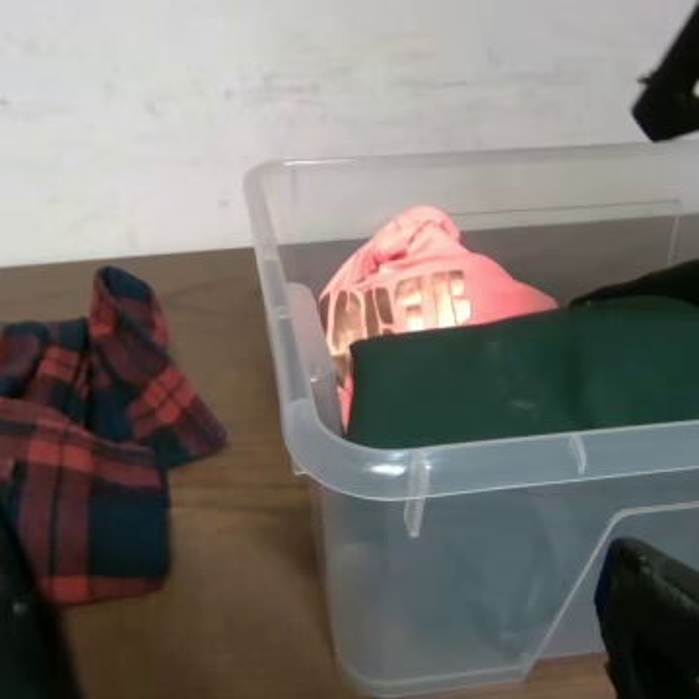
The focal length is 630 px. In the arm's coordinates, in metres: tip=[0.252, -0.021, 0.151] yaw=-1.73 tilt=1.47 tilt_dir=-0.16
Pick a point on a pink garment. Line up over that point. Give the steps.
Pink garment: pixel (410, 284)
Where the gripper would land: below the image
Offset right in the image ~ 0.073 m
Offset up in the image ~ 0.271 m
Image right, in the arm's axes = (cos(yaw), sin(yaw)) = (cos(-1.73), sin(-1.73)) = (-0.159, -0.987)
Image up, in the arm's axes = (-sin(yaw), cos(yaw)) = (0.987, -0.159)
Move = offset right * image right + offset up * image up = 0.073 * (-0.159, -0.987) + 0.271 * (0.987, -0.159) = (0.256, -0.115) m
New position = tip + move = (0.252, -0.021) + (0.256, -0.115) = (0.508, -0.136) m
Length of the move = sqrt(0.256**2 + (-0.115)**2) = 0.281 m
Lined up already (within 0.02 m)? 0.281 >= 0.02, so no
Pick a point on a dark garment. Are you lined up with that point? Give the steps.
Dark garment: pixel (622, 362)
Where the gripper would land: below the image
Offset right in the image ~ 0.147 m
Offset up in the image ~ 0.167 m
Image right, in the arm's axes = (cos(yaw), sin(yaw)) = (cos(-1.73), sin(-1.73)) = (-0.159, -0.987)
Image up, in the arm's axes = (-sin(yaw), cos(yaw)) = (0.987, -0.159)
Move = offset right * image right + offset up * image up = 0.147 * (-0.159, -0.987) + 0.167 * (0.987, -0.159) = (0.141, -0.172) m
New position = tip + move = (0.252, -0.021) + (0.141, -0.172) = (0.393, -0.193) m
Length of the move = sqrt(0.141**2 + (-0.172)**2) = 0.222 m
Lined up (within 0.02 m)? 0.222 >= 0.02, so no
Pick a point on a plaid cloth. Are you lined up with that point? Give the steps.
Plaid cloth: pixel (61, 399)
Where the gripper would land: below the image
Offset right in the image ~ -0.119 m
Offset up in the image ~ 0.208 m
Image right, in the arm's axes = (cos(yaw), sin(yaw)) = (cos(-1.73), sin(-1.73)) = (-0.159, -0.987)
Image up, in the arm's axes = (-sin(yaw), cos(yaw)) = (0.987, -0.159)
Move = offset right * image right + offset up * image up = -0.119 * (-0.159, -0.987) + 0.208 * (0.987, -0.159) = (0.224, 0.084) m
New position = tip + move = (0.252, -0.021) + (0.224, 0.084) = (0.476, 0.063) m
Length of the move = sqrt(0.224**2 + 0.084**2) = 0.239 m
Lined up (within 0.02 m)? 0.239 >= 0.02, so no
